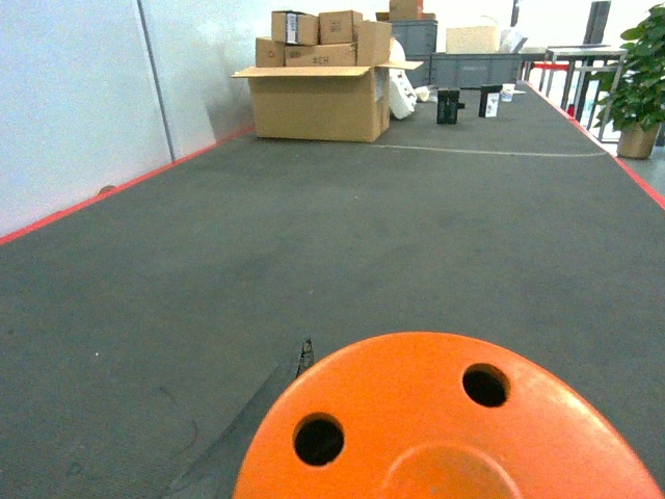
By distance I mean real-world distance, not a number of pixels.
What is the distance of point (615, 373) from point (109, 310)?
64.8 cm

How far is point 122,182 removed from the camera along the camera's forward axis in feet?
3.79

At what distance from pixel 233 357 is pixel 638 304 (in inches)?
21.46

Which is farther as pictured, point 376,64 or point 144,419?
point 376,64

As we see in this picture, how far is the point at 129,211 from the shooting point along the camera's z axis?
37.36 inches

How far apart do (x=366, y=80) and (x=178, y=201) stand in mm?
761

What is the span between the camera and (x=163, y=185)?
3.648ft

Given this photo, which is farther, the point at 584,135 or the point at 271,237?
the point at 584,135

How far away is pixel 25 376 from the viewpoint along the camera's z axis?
47.7 centimetres

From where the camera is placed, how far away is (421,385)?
7.7cm

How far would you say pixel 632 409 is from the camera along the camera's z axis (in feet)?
1.34

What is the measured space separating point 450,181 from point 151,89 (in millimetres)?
912

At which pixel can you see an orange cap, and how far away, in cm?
[447,426], 7.0 cm

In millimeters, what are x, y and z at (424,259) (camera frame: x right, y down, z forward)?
(144, 2, 700)

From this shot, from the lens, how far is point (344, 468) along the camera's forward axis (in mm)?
66

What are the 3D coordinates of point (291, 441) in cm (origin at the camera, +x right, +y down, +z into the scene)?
(-0.8, 3.1, 7.0)

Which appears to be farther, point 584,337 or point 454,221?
point 454,221

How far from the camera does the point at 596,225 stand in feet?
2.66
